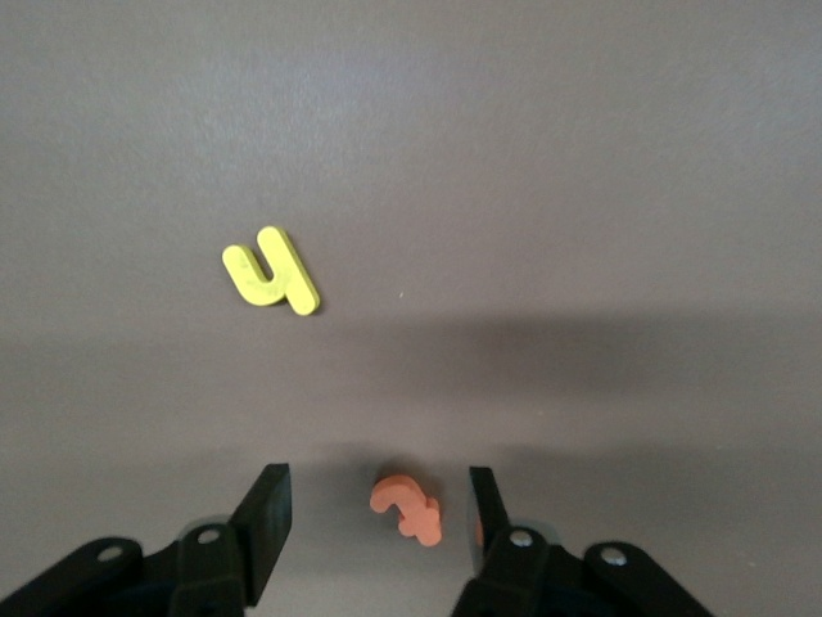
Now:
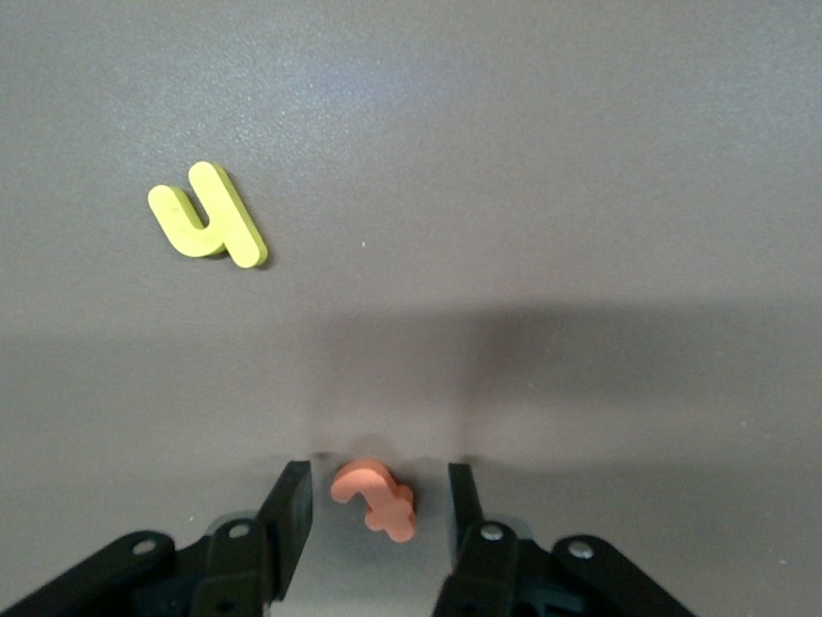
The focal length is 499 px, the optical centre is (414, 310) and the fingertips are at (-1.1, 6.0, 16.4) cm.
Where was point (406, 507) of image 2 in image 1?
[435, 515]
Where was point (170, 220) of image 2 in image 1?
[240, 275]
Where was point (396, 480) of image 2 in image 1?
[426, 493]
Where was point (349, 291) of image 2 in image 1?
[389, 333]
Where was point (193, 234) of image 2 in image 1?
[259, 286]
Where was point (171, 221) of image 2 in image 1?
[241, 276]
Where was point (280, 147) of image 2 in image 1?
[333, 213]
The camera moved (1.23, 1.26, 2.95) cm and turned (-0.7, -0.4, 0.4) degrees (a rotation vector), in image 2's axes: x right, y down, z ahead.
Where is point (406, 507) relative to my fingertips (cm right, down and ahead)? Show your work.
In image 1: (435, 515)
Lens distortion: small
With the camera's turn undone = (435, 515) rotated by (0.7, 0.4, -0.4) degrees = (440, 508)
Disparity in x = 440 - 406 = 34 px
Pixels from centre = 440 - 414 = 26 px
Depth = (focal length * move right - pixels from centre * move ahead) / disparity = (499 * 1.23 - 26 * 2.95) / 34 = (613.77 - 76.7) / 34 = 537.07 / 34 = 15.8 cm
Right of the camera = (x - centre x) * depth / focal length = (406 - 414) * 15.8 / 499 = -0.3 cm
Down from the camera = (y - centre y) * depth / focal length = (507 - 310) * 15.8 / 499 = 6.2 cm
From the fingertips = (right, down, depth) - fingertips = (-0.3, 6.2, 15.8) - (-1.1, 6.0, 16.4) = (0.8, 0.2, -0.6) cm
Would closing now pinch that exact spot? yes
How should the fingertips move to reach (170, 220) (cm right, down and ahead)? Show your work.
In image 1: (240, 275)
Lens distortion: small
With the camera's turn undone = (240, 275) rotated by (0.7, 0.4, -0.4) degrees = (243, 270)
Disparity in x = 243 - 170 = 73 px
Pixels from centre = 243 - 414 = -171 px
Depth = (focal length * move right - pixels from centre * move ahead) / disparity = (499 * 1.23 - (-171) * 2.95) / 73 = (613.77 - (-504.45)) / 73 = 1118.22 / 73 = 15.3 cm
Right of the camera = (x - centre x) * depth / focal length = (170 - 414) * 15.3 / 499 = -7.5 cm
Down from the camera = (y - centre y) * depth / focal length = (220 - 310) * 15.3 / 499 = -2.8 cm
From the fingertips = (right, down, depth) - fingertips = (-7.5, -2.8, 15.3) - (-1.1, 6.0, 16.4) = (-6.4, -8.8, -1.1) cm
Would closing now pinch that exact spot? no
